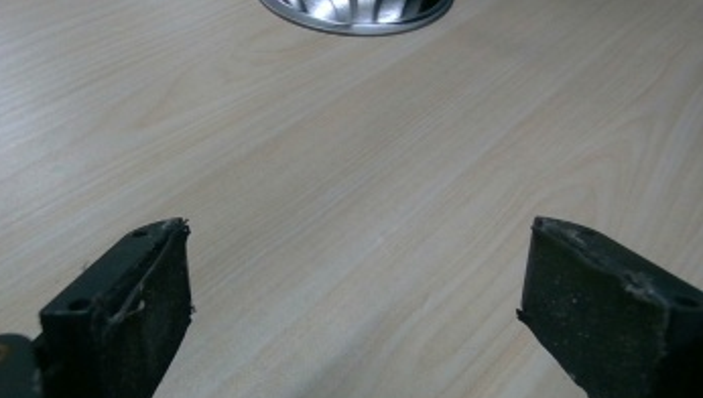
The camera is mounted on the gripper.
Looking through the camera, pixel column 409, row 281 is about 180mm away.
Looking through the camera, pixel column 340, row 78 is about 262mm away.
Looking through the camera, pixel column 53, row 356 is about 61mm away.
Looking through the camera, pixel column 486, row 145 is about 237mm away.
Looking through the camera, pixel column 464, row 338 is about 167mm away.
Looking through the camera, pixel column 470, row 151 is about 233mm away.
